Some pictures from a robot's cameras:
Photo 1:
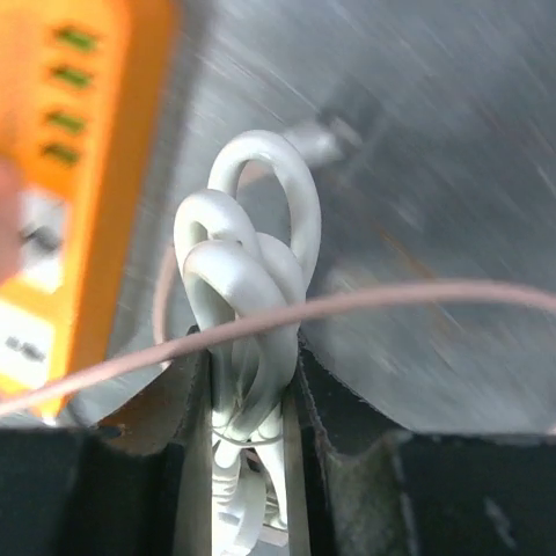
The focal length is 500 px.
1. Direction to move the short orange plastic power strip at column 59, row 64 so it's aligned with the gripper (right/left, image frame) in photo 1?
right
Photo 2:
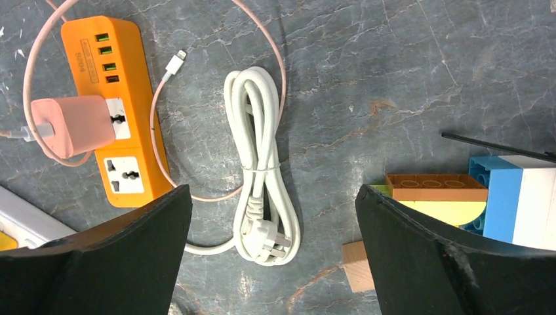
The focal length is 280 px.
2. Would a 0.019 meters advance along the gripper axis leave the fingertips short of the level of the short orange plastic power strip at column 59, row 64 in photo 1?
yep
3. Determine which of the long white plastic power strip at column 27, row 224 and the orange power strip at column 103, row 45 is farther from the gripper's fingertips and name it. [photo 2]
the long white plastic power strip
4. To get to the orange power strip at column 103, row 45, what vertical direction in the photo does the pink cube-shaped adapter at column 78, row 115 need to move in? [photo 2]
up
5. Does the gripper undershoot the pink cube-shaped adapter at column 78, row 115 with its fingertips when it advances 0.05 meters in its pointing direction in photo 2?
yep
